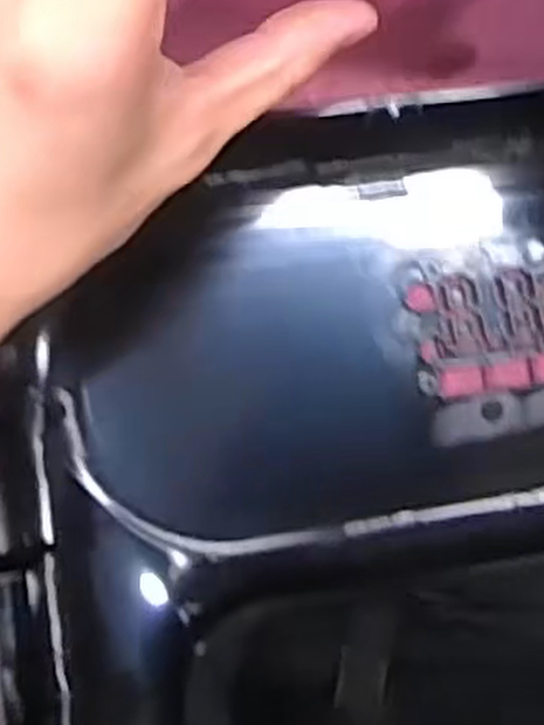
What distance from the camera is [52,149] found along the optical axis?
0.17 metres

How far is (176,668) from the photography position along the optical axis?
0.30 meters

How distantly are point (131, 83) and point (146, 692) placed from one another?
0.20 m

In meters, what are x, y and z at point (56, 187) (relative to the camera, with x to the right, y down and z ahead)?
(-0.042, -0.034, 0.183)

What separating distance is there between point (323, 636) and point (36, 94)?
1.234 feet

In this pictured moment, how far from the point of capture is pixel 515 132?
0.979 feet

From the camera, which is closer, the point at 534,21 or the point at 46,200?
the point at 46,200

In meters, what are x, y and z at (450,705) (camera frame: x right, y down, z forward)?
(0.088, 0.162, 0.481)

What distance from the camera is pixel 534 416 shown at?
30.5 centimetres

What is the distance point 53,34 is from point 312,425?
0.39 metres

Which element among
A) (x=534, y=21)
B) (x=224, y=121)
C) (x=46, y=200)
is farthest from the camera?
(x=534, y=21)

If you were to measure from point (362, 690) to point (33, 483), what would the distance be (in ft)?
0.81

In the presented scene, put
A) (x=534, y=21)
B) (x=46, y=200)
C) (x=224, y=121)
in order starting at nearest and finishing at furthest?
(x=46, y=200) < (x=224, y=121) < (x=534, y=21)

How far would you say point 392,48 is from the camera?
0.30m

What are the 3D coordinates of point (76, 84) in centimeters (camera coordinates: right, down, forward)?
(-3.5, -4.9, 16.4)

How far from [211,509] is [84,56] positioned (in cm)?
39.5

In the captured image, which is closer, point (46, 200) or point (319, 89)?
point (46, 200)

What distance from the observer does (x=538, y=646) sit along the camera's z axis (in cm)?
48.5

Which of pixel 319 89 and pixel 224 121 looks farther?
pixel 319 89

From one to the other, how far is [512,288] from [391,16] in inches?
3.99

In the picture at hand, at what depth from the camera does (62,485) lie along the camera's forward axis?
300 millimetres

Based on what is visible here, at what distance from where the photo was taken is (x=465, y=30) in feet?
1.00

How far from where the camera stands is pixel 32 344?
0.29m
